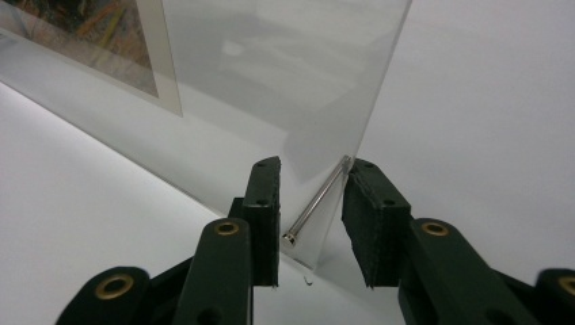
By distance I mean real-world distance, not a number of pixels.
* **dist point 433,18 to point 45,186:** 32.1 centimetres.
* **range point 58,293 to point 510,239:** 21.6 centimetres.
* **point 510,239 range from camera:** 14.5 centimetres.
